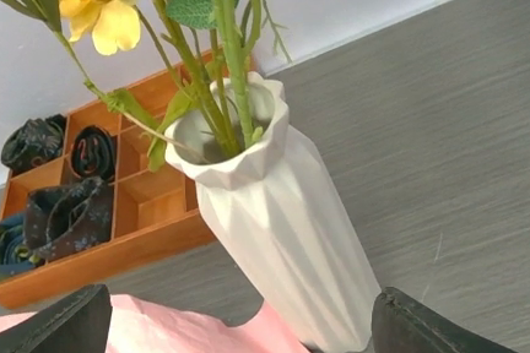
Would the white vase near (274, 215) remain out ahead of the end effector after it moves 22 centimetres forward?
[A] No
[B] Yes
A
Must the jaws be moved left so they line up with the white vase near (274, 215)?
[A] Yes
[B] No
B
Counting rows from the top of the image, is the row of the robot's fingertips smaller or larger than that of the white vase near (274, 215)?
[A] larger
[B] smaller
A
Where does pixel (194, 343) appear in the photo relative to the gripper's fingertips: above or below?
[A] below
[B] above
A
